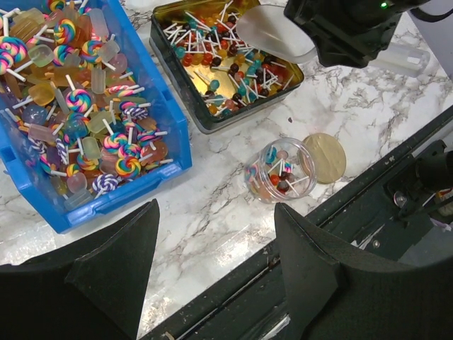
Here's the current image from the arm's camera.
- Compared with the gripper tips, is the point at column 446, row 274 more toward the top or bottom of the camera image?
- The point at column 446, row 274 is closer to the bottom edge than the gripper tips.
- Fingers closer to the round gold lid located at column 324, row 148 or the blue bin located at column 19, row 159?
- I'd say the blue bin.
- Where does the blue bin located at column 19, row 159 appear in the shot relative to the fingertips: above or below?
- The blue bin located at column 19, row 159 appears above the fingertips in the shot.
